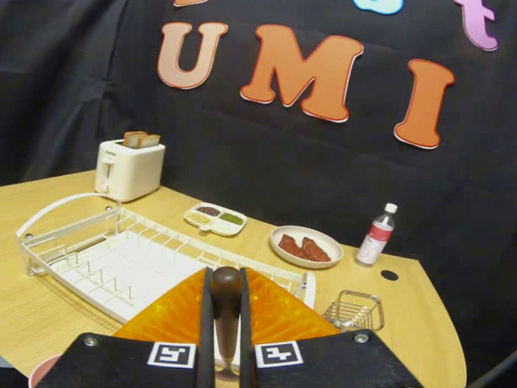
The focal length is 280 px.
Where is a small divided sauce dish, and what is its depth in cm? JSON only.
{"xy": [216, 218], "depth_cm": 66.7}
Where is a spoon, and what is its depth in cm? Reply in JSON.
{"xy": [226, 319], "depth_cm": 11.2}
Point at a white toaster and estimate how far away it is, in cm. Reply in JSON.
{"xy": [129, 168], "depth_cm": 61.9}
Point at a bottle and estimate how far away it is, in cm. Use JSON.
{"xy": [377, 235], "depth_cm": 54.3}
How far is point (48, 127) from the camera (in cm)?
89.9
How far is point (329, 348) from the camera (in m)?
0.06
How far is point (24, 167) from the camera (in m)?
0.85
